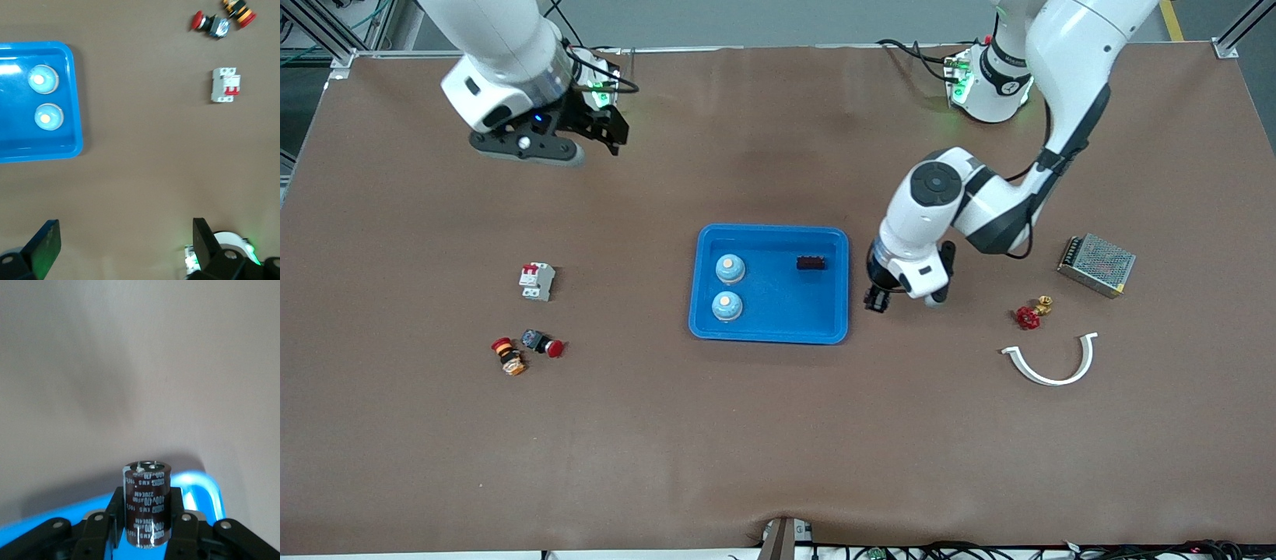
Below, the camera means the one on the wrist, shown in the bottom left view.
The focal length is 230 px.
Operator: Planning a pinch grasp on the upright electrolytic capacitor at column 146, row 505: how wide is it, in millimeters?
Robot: Best guess: 27 millimeters.
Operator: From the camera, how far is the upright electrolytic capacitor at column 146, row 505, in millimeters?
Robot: Estimated at 125 millimeters.
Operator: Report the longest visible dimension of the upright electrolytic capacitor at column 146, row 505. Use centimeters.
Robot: 5.0 centimeters end to end.
